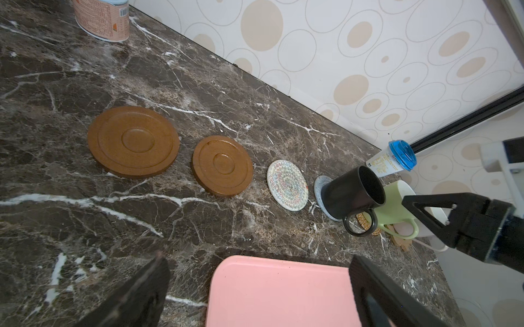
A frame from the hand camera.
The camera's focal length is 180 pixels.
What lateral offset separates the brown wooden disc at (x=133, y=142) from the gripper's fingertips? Answer in a sentence. I need to move sideways to line up with the brown wooden disc at (x=133, y=142), and the move is 17.8 cm to the left.
Find the left/right offset of the pink tray at (x=264, y=292) relative to the tips of the gripper. Answer in a sentence. Compared with the fingertips, the pink tray at (x=264, y=292) sits off to the side by 0.8 cm to the right.
How far should you strafe to line up with the black mug at (x=353, y=193)? Answer in a sentence. The lateral offset of the black mug at (x=353, y=193) from the gripper fingertips is 18.2 cm to the right.
Tell me whether the hand should shift up or down, as the wrist camera sees it, to point at the pink tray at (x=264, y=292). Answer in a sentence. To aim directly at the pink tray at (x=264, y=292), the end effector must shift, in its own camera frame, down.
